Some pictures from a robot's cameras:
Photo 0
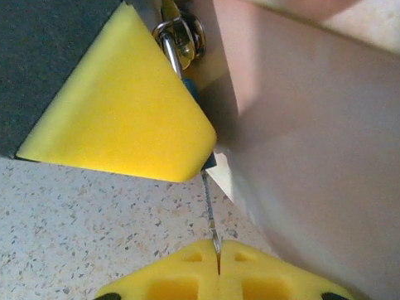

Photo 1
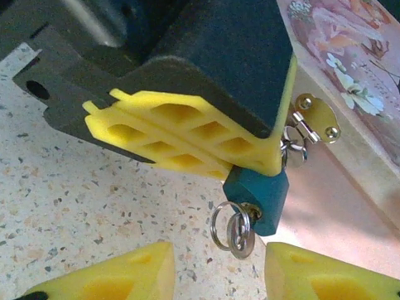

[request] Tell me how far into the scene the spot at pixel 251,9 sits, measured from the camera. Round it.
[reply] roughly 8 cm
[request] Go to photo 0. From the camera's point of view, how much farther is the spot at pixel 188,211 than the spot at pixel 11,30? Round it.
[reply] roughly 13 cm
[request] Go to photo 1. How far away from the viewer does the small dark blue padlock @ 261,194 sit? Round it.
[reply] roughly 10 cm
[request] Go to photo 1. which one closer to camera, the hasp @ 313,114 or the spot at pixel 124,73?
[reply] the spot at pixel 124,73
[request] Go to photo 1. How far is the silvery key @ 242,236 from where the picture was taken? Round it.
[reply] roughly 10 cm
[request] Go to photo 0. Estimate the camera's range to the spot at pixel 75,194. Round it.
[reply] roughly 22 cm
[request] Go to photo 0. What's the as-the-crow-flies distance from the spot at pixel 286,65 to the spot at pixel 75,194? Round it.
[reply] roughly 20 cm
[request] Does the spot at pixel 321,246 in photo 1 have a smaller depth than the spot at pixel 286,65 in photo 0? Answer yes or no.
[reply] no
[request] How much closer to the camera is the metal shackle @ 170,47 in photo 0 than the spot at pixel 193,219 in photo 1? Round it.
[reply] 8 cm
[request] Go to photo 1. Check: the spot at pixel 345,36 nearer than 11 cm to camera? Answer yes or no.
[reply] no
